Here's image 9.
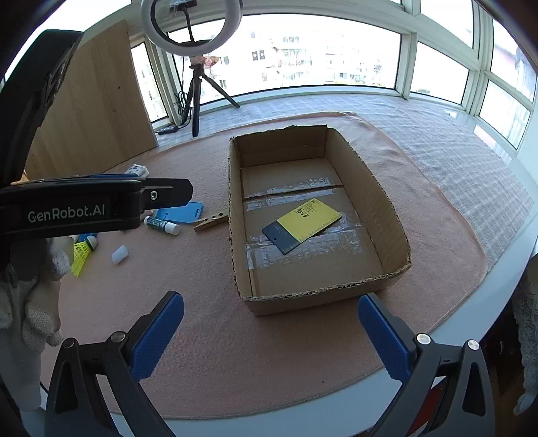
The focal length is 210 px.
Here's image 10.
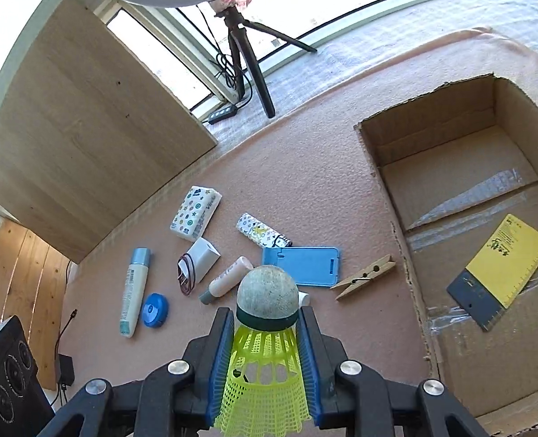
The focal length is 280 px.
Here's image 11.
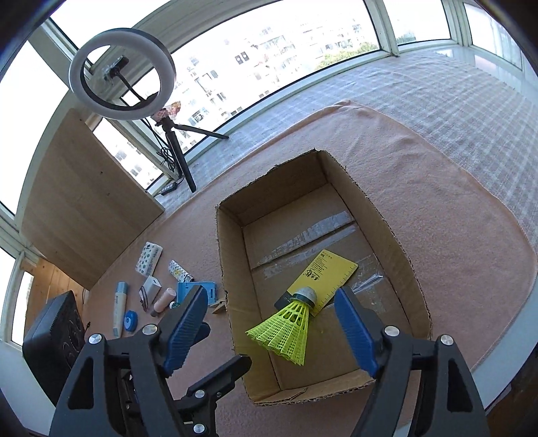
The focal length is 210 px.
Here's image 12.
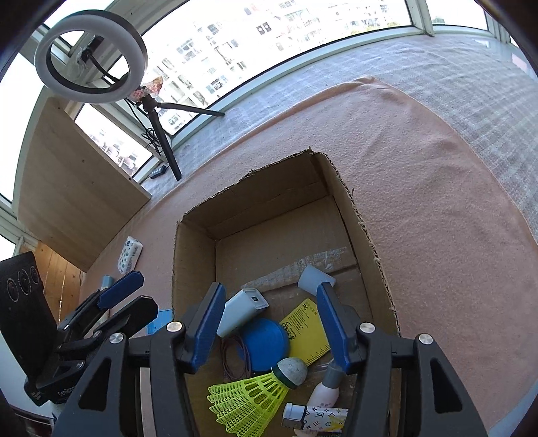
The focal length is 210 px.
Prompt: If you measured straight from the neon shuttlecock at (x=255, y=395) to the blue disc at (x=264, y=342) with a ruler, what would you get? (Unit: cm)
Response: around 4.8 cm

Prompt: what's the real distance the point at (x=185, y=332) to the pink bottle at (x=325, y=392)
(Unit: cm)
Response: around 11.4 cm

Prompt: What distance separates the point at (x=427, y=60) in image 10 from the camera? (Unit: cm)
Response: around 30.3 cm

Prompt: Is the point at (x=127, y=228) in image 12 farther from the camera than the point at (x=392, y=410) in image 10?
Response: yes

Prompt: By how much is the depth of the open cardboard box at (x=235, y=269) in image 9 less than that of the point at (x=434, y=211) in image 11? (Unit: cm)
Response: 2.6 cm

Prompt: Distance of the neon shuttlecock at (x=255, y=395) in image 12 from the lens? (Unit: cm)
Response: around 12.0 cm

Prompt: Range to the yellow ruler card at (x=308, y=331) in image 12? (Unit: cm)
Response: around 16.2 cm

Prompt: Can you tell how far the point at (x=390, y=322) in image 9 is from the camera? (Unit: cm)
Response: around 7.3 cm

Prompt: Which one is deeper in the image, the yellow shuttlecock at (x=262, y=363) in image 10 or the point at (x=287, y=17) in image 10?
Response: the point at (x=287, y=17) in image 10

